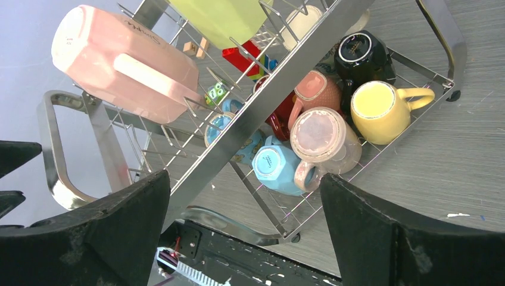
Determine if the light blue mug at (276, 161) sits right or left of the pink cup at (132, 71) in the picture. Right.
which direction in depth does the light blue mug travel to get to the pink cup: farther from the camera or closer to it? Closer.
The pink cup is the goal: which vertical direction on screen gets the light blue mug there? Up.
